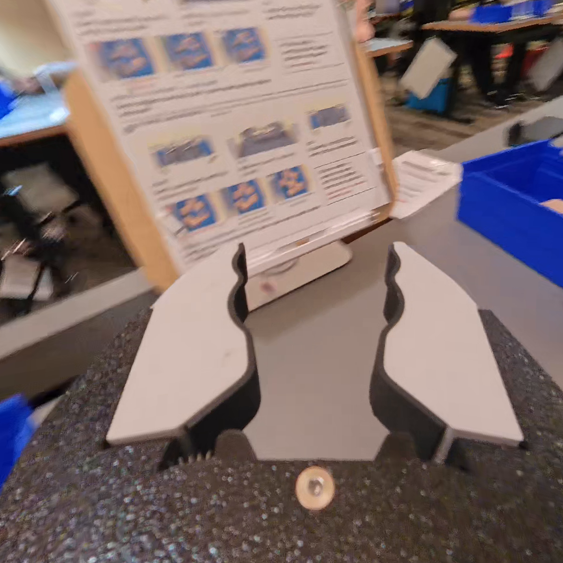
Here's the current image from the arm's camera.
Query: depth of pixel (x=53, y=389)
Result: 408 millimetres
Query: depth of pixel (x=297, y=246)
Result: 364 millimetres
Query: depth of pixel (x=21, y=164)
Result: 1350 millimetres
Query: depth of pixel (x=242, y=36)
Result: 328 millimetres
